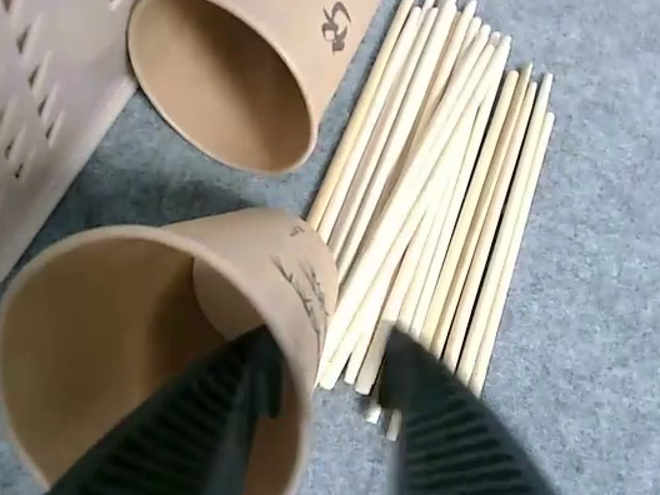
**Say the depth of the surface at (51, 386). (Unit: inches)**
5.5 inches

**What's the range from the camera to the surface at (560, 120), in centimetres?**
28.9 centimetres

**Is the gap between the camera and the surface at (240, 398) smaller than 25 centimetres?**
Yes

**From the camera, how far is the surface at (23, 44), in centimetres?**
13.4 centimetres

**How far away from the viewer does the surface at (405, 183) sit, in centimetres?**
24.0 centimetres

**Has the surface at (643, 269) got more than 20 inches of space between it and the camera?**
No

